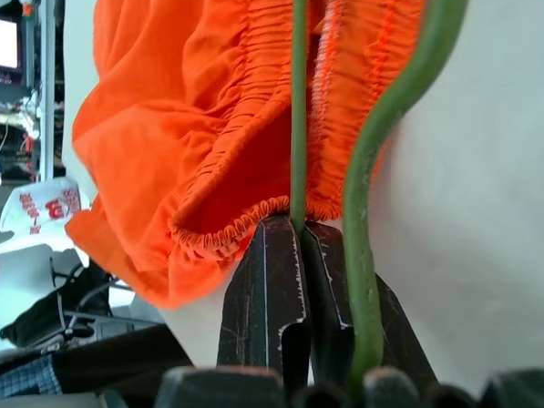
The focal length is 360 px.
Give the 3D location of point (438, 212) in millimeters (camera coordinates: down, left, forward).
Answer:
(2, -46, 99)

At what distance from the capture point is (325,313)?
61mm

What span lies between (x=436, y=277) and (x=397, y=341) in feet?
0.165

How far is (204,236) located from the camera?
9.7cm

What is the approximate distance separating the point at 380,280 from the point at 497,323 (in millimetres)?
47

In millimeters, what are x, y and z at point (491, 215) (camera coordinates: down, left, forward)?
(3, -55, 90)

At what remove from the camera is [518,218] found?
0.281 feet

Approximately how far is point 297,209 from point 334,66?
0.125 feet

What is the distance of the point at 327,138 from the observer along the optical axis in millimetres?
90

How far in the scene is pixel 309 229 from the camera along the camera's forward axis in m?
0.077

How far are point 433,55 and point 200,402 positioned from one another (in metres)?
0.060

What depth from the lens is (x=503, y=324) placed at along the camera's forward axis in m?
0.089

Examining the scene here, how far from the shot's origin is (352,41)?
0.293 feet

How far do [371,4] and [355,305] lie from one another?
73 millimetres

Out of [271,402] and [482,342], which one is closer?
[271,402]

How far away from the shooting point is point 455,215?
0.096 m

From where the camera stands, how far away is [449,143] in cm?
9.3

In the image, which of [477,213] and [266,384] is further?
[477,213]

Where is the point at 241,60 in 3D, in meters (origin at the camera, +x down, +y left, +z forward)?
(-0.047, 0.010, 0.116)

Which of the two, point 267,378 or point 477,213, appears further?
point 477,213

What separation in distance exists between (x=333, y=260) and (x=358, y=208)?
0.48 inches
